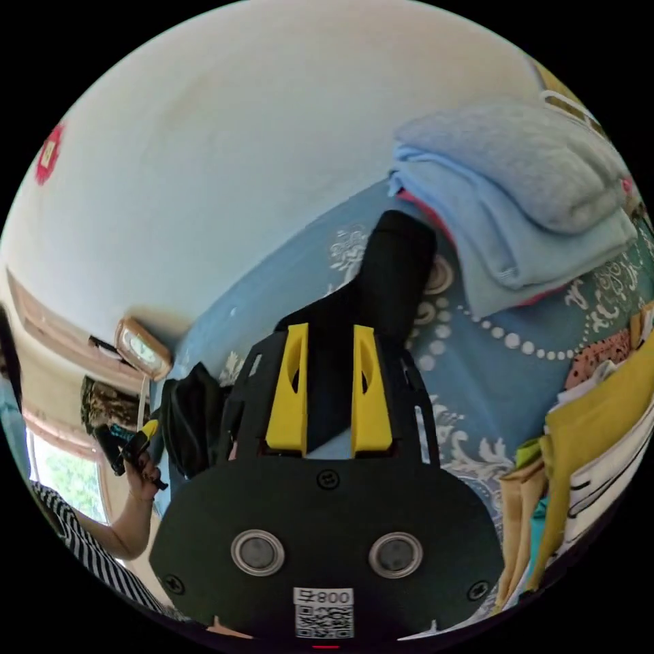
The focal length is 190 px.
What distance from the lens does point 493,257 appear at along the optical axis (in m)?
0.13

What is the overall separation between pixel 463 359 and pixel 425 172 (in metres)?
0.24

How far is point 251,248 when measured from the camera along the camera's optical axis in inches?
19.58

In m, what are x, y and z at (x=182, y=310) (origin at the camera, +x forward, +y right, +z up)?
(0.600, -0.571, 0.083)

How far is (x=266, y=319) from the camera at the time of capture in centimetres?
38.8

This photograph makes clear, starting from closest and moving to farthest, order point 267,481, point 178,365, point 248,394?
point 267,481 < point 248,394 < point 178,365

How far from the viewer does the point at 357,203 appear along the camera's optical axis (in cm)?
41.1

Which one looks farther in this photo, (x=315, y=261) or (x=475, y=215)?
(x=315, y=261)

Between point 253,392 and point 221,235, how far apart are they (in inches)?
21.32

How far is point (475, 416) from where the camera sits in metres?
0.16

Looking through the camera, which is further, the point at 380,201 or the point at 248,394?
the point at 380,201

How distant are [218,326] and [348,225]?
0.45 meters

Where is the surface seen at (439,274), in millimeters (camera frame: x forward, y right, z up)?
(248, 159, 84)

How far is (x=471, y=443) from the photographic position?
15.3 cm

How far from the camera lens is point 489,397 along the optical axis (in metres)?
0.16

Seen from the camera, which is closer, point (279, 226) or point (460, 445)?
point (460, 445)

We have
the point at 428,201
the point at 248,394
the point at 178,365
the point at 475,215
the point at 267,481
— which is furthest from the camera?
the point at 178,365

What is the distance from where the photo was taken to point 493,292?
0.14 meters

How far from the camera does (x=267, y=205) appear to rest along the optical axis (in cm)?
41.2

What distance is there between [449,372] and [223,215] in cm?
58.3

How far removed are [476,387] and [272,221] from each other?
1.827ft

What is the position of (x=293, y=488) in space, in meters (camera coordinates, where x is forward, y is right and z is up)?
(0.042, -0.010, -0.043)

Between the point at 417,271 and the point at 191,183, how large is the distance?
534 mm
